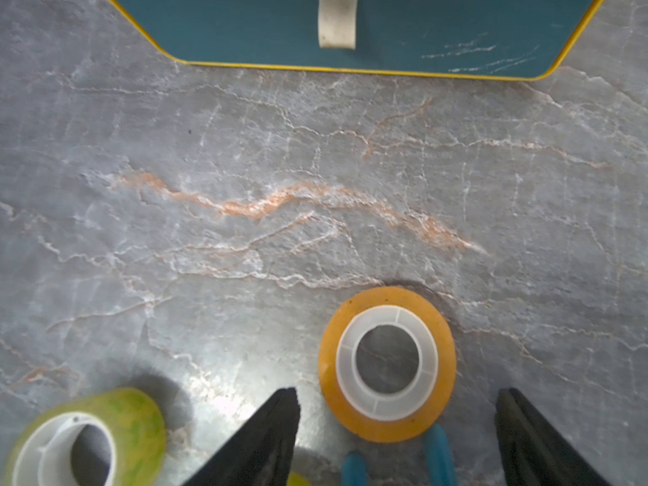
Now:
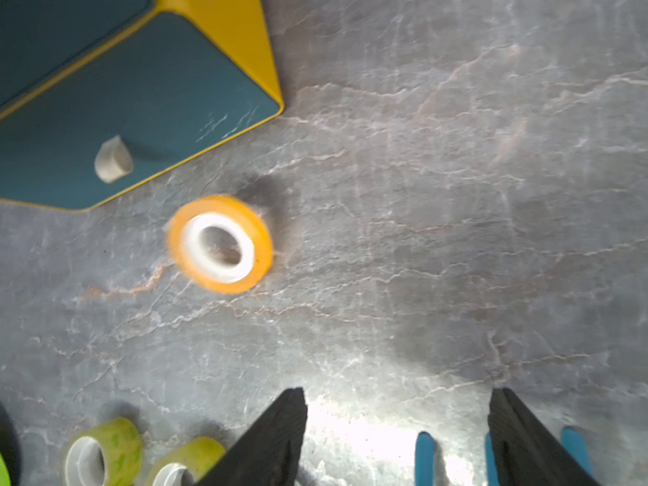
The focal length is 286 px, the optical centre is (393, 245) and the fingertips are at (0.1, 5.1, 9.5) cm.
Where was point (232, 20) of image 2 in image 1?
out of view
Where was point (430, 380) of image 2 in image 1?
out of view
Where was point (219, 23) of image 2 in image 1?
out of view
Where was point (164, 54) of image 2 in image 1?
out of view
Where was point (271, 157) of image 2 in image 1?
[501, 126]
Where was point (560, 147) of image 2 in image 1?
out of view
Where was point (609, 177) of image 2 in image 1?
out of view
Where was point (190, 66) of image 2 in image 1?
out of view
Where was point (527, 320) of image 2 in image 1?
out of view
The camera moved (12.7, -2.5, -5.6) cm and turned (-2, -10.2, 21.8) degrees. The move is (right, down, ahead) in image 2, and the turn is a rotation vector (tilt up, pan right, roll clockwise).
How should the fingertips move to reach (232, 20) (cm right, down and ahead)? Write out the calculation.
In image 1: out of view, so can't triangulate
Depth by eye ≈ 14.4 cm
Right of the camera ≈ -8.2 cm
Down from the camera ≈ -10.6 cm
From the fingertips = (right, down, depth) − fingertips = (-8.2, -10.6, 14.4) − (0.1, 5.1, 9.5) = (-8.3, -15.7, 4.9) cm
Between the fingers? no
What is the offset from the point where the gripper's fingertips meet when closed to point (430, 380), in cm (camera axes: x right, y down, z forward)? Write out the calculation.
In image 1: out of view, so can't triangulate
Depth by eye ≈ 14.3 cm
Right of the camera ≈ 1.9 cm
Down from the camera ≈ 6.3 cm
From the fingertips = (right, down, depth) − fingertips = (1.9, 6.3, 14.3) − (0.1, 5.1, 9.5) = (1.8, 1.2, 4.8) cm
Between the fingers? no
